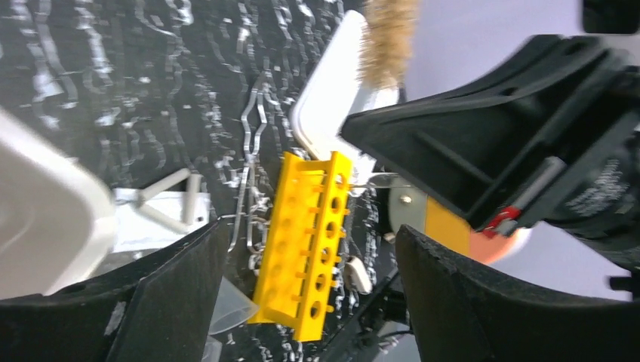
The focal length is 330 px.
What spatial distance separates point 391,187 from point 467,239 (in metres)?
0.174

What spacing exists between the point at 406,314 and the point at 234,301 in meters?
0.443

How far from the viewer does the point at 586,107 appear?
145 mm

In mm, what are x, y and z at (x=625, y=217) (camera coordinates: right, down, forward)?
(163, 17, 169)

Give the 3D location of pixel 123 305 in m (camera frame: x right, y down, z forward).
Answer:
(-0.038, 0.024, 0.064)

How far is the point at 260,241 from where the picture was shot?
43.5 centimetres

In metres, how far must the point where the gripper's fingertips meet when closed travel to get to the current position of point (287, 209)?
0.307

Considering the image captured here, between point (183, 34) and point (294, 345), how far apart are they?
442mm

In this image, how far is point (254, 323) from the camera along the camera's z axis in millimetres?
429

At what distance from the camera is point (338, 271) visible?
569 mm

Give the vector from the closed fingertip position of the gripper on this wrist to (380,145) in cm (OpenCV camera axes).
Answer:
(3.7, -3.7, 1.8)

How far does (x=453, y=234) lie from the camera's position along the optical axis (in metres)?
0.579

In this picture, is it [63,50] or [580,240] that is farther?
[63,50]

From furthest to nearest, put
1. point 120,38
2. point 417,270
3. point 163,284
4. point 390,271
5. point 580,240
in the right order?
point 390,271, point 120,38, point 580,240, point 417,270, point 163,284

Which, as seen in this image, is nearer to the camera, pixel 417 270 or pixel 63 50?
pixel 417 270

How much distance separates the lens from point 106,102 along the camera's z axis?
29.6cm

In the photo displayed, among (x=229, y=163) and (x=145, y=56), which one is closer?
(x=145, y=56)

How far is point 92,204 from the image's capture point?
0.162 m

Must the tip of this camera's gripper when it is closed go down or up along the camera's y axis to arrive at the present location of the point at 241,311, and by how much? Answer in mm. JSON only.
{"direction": "down", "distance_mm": 126}

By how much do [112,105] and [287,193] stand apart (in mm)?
233

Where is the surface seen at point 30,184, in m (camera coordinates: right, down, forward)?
(-0.157, 0.000, 0.179)

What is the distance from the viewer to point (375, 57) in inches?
6.03

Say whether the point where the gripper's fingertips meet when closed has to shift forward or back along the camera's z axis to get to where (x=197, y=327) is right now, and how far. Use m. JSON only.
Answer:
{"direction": "back", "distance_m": 0.045}

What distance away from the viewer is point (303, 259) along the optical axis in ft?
1.549

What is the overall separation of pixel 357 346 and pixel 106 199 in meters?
0.573

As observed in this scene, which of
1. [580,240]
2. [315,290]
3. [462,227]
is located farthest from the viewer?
[462,227]
